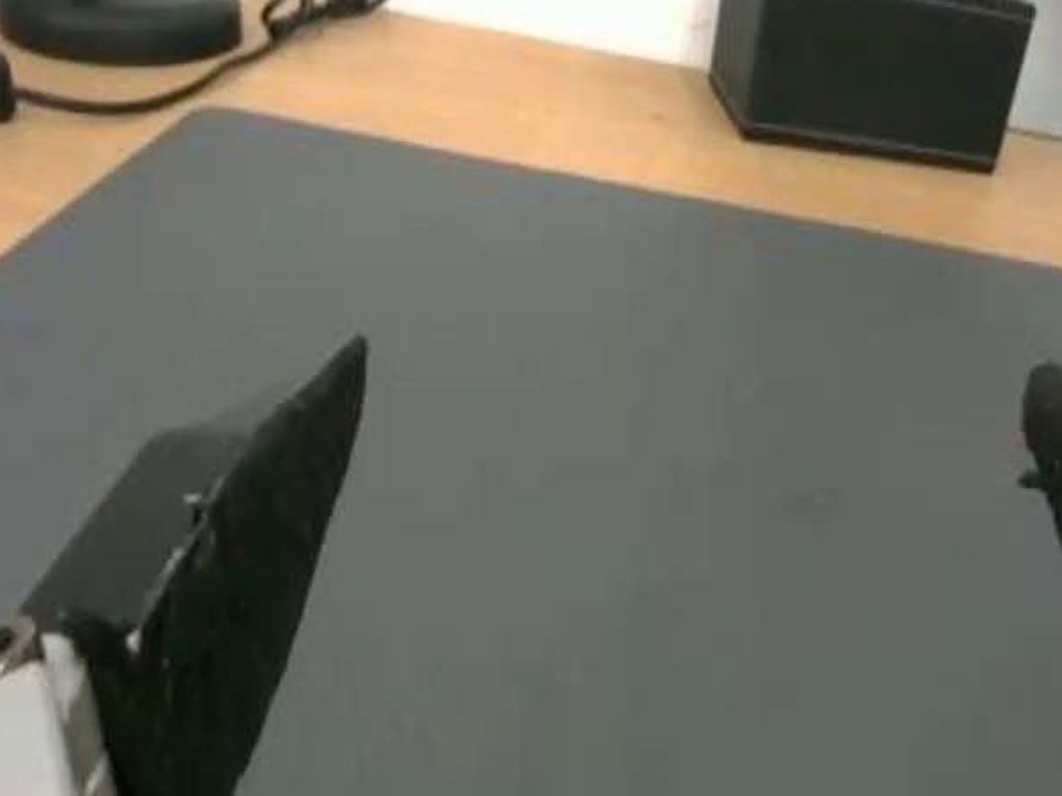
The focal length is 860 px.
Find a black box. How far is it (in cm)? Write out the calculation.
Pixel: (848, 50)
Endpoints: (717, 27), (1015, 82)
Size in pixels = sqrt((1015 - 717)^2 + (82 - 27)^2) = 303 px
True size: about 22.0 cm
Distance = focal length * true size / size in pixels = 860 * 22.0 / 303 = 62.4 cm
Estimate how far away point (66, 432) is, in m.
0.275
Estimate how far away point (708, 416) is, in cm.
34.3
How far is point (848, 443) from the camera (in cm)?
34.4
